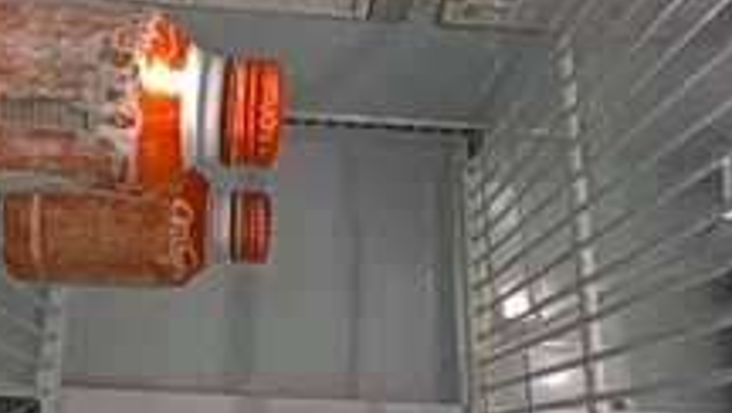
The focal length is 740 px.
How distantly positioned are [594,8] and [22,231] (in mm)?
294

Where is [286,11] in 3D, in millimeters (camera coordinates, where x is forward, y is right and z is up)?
(398, -44, 107)

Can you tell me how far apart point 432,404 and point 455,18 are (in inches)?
9.71

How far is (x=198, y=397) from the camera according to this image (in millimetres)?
469

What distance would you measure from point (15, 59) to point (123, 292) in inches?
12.26

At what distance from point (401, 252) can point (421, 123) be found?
9.4 cm

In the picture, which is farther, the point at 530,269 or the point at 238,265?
the point at 238,265

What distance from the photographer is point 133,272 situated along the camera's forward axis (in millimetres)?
352

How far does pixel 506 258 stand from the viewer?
1.539ft

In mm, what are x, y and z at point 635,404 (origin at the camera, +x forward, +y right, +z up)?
(522, 181, -134)

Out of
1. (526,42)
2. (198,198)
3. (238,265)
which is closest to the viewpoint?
(198,198)

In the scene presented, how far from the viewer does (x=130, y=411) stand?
1.506 ft

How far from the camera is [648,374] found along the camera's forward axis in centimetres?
53.0

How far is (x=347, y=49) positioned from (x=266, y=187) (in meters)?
0.14

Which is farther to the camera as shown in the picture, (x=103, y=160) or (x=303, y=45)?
(x=303, y=45)

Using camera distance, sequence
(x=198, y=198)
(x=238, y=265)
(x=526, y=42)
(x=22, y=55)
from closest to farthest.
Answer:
(x=22, y=55) → (x=198, y=198) → (x=526, y=42) → (x=238, y=265)

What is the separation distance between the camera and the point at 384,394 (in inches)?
20.02

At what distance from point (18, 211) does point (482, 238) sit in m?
0.30

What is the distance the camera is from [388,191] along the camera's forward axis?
550mm

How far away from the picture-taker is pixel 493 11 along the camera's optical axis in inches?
15.49

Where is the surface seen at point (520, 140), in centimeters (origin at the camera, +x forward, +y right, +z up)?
(45.7, 9.2, 4.1)

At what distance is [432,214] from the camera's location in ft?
1.81

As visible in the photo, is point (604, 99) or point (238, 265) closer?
point (604, 99)
